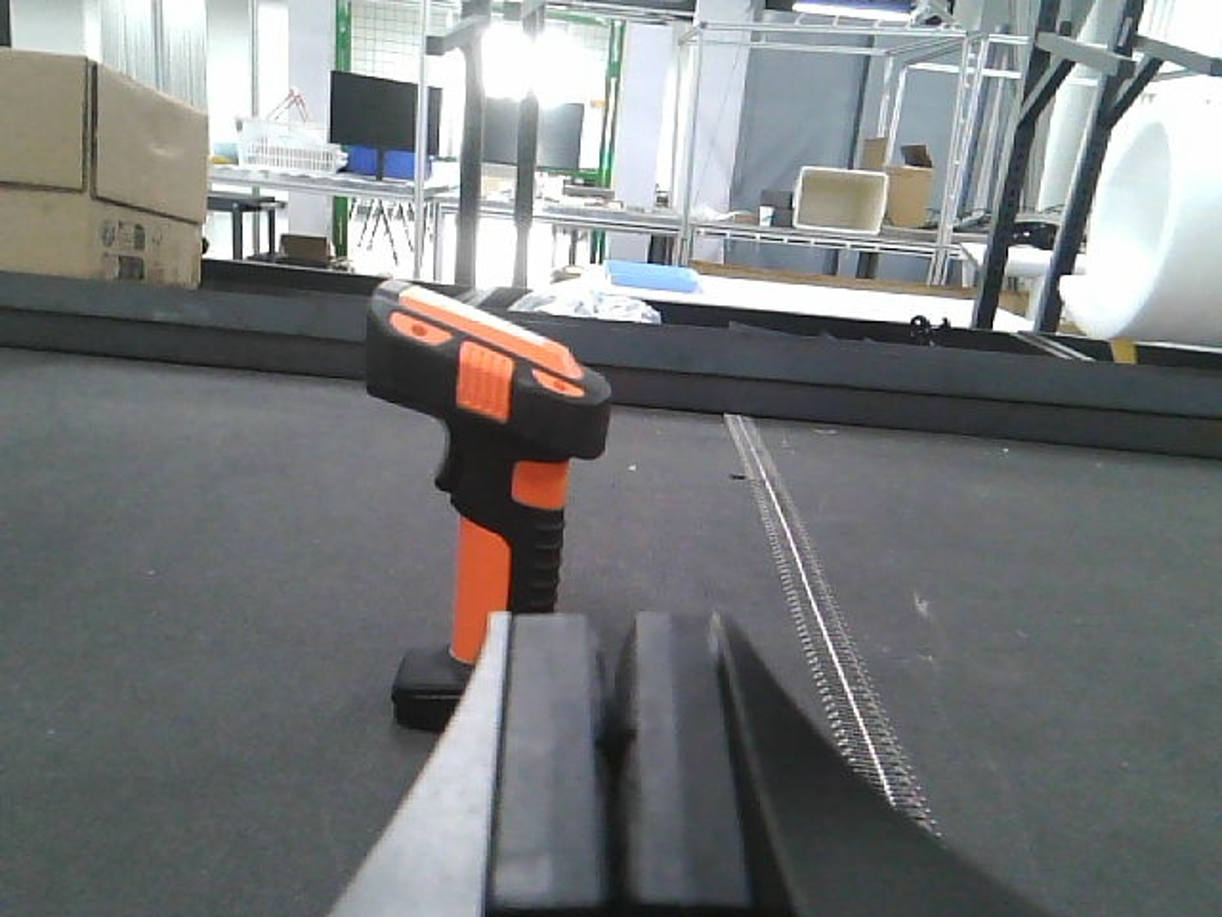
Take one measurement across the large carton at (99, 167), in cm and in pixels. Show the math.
Physical size ≈ 21.3 cm
Edges: (91, 275), (108, 69)
Size in pixels = √((108 - 91)² + (275 - 69)²) = 207 px
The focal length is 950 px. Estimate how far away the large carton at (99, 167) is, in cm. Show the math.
Distance from the camera = focal length · physical size / size in pixels = 950 · 21.3 / 207 = 97.8 cm
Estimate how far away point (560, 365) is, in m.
0.39
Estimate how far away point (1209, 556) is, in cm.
69.4
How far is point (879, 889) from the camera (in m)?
0.07
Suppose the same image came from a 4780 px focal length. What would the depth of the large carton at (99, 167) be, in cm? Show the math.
Distance from the camera = focal length · physical size / size in pixels = 4780 · 21.3 / 207 = 491.9 cm
